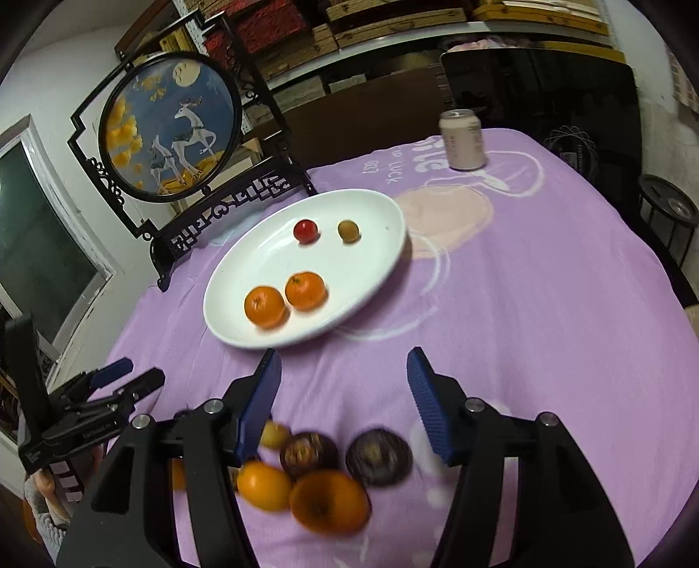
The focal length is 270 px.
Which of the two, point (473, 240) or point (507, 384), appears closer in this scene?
point (507, 384)

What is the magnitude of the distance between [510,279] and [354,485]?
19.7cm

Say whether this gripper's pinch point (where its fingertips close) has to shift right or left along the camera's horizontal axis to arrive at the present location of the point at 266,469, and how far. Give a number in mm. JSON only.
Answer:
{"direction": "left", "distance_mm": 53}

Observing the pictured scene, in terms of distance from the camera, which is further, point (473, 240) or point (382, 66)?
point (382, 66)

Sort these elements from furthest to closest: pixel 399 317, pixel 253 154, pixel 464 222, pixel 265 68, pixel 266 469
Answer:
pixel 253 154 > pixel 265 68 > pixel 464 222 > pixel 399 317 > pixel 266 469

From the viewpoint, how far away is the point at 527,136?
367 mm

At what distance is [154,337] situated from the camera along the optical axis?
36.1 cm

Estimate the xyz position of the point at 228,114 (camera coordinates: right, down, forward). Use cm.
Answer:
(-21.5, -31.2, 38.5)

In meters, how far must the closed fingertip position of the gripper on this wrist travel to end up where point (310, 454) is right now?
0.079

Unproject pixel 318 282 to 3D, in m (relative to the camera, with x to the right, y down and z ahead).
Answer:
(-0.026, -0.003, 0.252)

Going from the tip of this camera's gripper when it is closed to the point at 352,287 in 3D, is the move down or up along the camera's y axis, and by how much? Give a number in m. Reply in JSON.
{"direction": "up", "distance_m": 0.034}

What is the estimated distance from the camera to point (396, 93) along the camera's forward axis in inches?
32.96

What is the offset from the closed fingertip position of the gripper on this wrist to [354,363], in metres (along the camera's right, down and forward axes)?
(0.006, 0.026, 0.080)

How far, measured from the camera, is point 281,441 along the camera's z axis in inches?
6.50

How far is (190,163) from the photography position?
1.366ft

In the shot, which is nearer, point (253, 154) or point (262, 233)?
point (262, 233)

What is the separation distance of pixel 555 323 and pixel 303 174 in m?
0.461

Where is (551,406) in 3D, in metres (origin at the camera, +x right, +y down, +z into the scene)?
(0.130, 0.077, 0.121)

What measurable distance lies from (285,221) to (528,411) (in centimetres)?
37.8

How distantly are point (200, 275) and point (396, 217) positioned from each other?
361 mm

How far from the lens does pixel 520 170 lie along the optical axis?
0.302 m

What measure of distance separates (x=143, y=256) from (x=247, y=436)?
5.001ft

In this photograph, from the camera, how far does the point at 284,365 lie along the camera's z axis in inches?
9.18

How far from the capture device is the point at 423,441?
14.6 centimetres

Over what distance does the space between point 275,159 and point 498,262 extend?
0.436 meters

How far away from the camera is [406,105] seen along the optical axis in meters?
0.864

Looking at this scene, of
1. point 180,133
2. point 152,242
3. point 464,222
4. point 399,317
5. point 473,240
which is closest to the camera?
point 399,317
